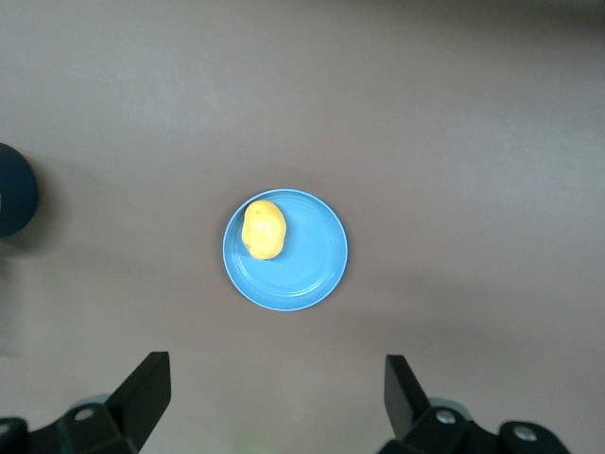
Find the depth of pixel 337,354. Its depth is about 63.8 cm.
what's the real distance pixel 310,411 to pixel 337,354 Around 12.2 cm.
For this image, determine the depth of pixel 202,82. Looks like 56.5 cm.
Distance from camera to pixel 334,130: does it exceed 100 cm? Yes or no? no
